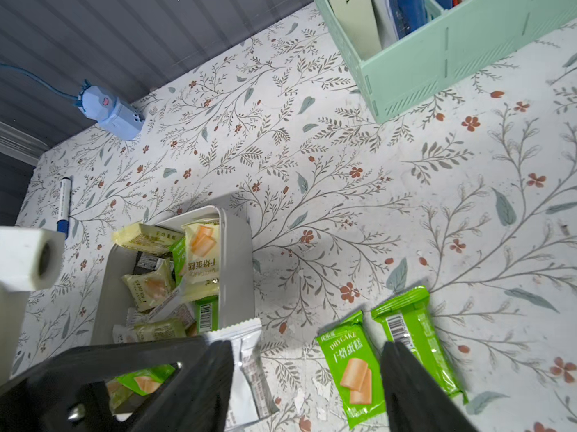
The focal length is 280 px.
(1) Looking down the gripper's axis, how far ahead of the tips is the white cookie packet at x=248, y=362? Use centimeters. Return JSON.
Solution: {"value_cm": 4.7}
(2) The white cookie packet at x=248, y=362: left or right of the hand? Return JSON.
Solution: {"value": "left"}
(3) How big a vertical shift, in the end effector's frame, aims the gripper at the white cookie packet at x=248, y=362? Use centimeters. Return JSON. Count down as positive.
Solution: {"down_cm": 7.3}
